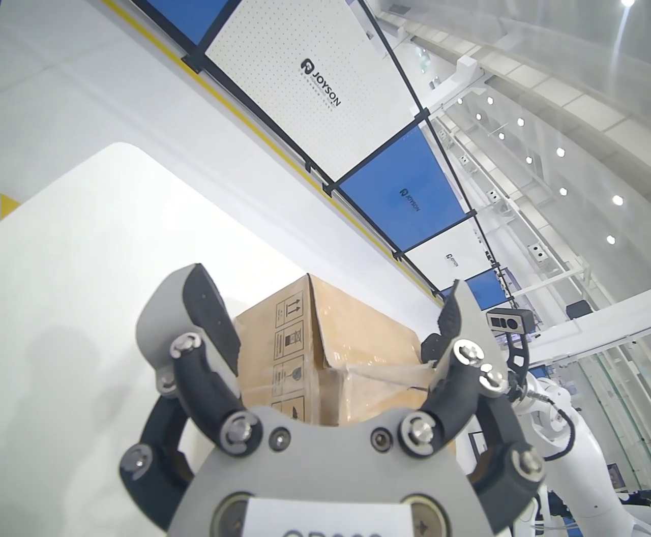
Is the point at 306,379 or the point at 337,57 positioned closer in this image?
the point at 306,379

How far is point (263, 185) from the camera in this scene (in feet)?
5.602

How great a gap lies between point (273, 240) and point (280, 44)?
1379 millimetres

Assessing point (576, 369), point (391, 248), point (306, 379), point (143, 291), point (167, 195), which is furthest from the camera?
point (576, 369)

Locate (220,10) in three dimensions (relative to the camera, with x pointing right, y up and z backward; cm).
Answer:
(-71.8, 166.6, -143.4)

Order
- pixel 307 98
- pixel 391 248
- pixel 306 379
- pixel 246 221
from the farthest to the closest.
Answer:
pixel 391 248
pixel 307 98
pixel 246 221
pixel 306 379

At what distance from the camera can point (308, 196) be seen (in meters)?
2.192

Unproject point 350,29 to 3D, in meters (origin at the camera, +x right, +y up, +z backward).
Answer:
(0.124, 1.625, -1.555)

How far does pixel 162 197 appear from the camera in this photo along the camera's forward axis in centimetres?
36.5

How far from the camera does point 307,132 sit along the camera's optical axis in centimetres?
210.2

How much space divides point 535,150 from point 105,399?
9165 millimetres

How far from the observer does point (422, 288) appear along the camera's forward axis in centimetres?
381.9

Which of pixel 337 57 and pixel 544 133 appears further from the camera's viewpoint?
pixel 544 133

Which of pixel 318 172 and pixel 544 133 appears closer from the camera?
pixel 318 172

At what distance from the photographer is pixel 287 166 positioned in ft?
6.985

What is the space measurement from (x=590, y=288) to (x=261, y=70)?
8.449 m

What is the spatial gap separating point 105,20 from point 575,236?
9.274 meters

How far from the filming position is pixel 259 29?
1.530m

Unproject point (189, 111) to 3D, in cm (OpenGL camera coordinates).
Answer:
(-87.7, 97.5, -144.2)

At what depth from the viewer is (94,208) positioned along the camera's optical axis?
0.284 meters

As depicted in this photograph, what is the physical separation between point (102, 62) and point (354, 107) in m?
1.614

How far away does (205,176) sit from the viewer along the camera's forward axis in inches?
51.83

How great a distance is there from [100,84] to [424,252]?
3446mm
